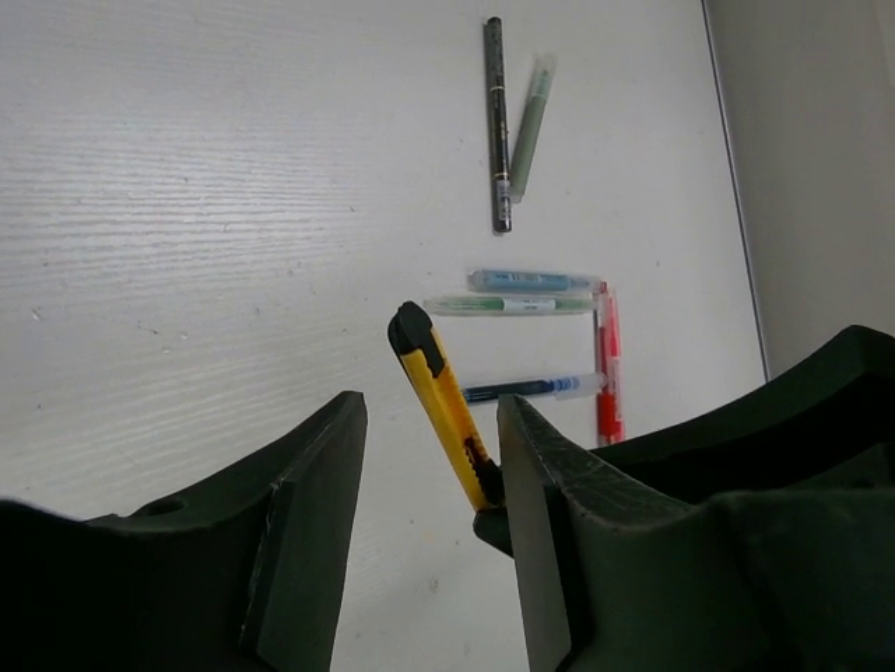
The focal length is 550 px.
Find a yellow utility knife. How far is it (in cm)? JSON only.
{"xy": [414, 342], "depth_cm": 14.9}
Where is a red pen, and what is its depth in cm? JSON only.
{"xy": [610, 423], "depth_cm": 40.2}
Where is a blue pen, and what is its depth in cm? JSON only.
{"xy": [498, 280], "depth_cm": 33.6}
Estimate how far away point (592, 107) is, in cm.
42.7
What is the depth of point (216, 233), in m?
0.24
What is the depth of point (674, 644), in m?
0.04
